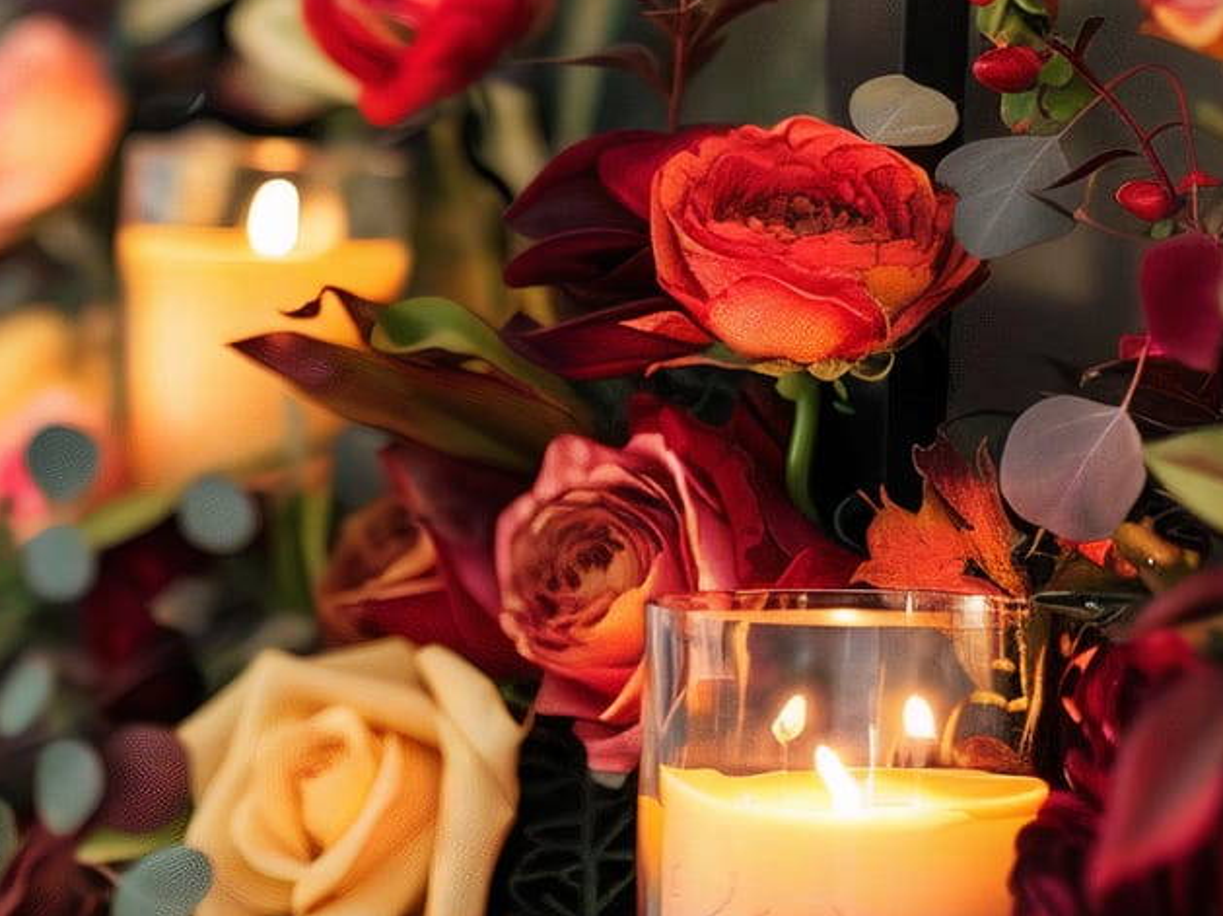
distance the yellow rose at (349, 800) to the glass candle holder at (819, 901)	142mm.
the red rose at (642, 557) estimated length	70mm.
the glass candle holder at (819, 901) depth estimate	876mm.
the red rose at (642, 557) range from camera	957mm.
